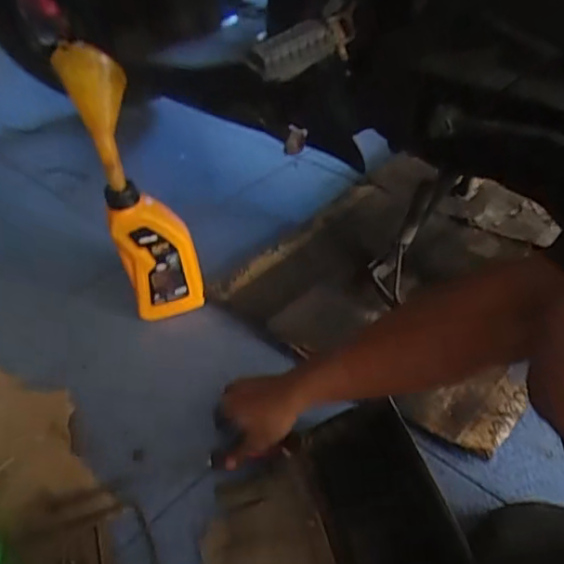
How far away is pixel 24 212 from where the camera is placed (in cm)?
103.3

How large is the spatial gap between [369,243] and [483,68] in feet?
1.33

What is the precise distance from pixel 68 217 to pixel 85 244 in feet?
0.33

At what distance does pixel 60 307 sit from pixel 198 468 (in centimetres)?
32.5

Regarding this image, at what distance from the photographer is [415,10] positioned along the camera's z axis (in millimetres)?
572

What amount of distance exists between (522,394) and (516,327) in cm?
29.0

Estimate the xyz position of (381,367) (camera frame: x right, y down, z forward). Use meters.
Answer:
(0.086, 0.074, 0.468)

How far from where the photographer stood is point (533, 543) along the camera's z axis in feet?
1.63

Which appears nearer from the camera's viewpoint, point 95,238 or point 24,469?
point 24,469

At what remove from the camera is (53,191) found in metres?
1.10

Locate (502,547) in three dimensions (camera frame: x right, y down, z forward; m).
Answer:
(0.202, 0.243, 0.499)

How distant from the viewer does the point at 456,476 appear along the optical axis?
0.59m

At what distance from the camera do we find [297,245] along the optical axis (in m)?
0.87

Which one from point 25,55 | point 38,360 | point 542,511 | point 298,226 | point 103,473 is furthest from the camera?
point 25,55

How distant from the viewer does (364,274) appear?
820mm

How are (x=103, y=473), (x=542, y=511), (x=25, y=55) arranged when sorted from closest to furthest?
(x=542, y=511) → (x=103, y=473) → (x=25, y=55)

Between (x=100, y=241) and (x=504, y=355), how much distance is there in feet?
2.36

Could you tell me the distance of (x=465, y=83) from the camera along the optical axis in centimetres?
50.4

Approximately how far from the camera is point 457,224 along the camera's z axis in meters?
0.90

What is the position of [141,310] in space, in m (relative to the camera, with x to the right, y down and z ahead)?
(-0.201, 0.041, 0.782)

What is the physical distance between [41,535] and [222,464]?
0.630 ft

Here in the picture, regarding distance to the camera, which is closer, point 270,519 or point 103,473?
point 270,519

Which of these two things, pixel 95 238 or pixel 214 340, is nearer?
pixel 214 340
